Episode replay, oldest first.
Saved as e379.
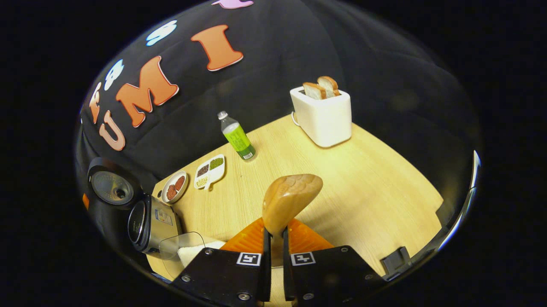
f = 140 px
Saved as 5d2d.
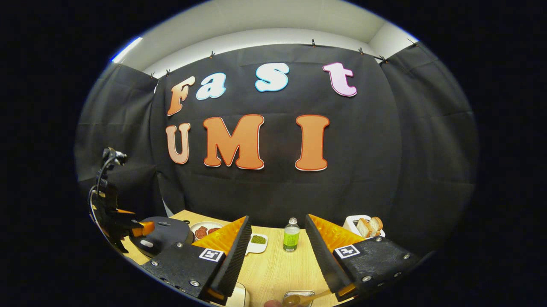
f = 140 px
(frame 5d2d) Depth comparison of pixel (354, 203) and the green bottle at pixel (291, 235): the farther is pixel (354, 203).
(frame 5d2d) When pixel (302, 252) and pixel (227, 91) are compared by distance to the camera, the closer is pixel (302, 252).
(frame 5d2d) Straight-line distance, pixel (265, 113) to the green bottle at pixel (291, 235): 64.2 cm.
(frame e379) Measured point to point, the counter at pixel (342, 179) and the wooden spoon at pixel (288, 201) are 25.7 cm apart.
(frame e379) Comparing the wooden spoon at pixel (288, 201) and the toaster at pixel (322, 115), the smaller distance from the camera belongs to the wooden spoon.
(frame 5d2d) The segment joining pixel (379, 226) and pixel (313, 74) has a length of 89.4 cm.
